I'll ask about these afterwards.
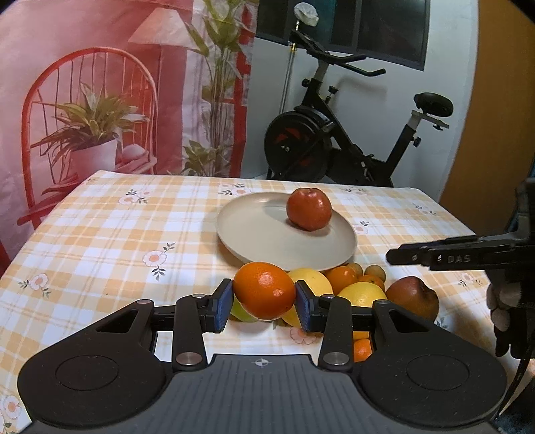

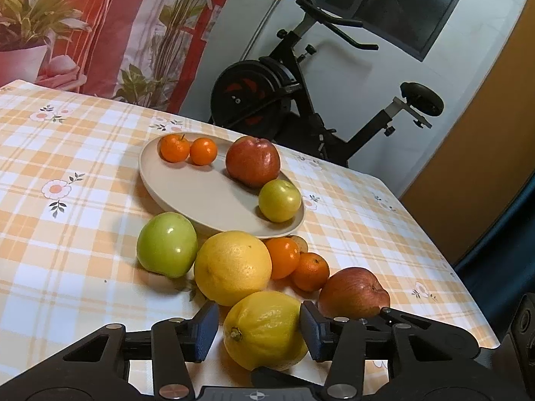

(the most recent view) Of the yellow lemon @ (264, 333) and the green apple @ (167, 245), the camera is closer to the yellow lemon.
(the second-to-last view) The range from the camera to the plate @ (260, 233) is 35.5 centimeters.
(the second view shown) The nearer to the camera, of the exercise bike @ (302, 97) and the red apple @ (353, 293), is the red apple.
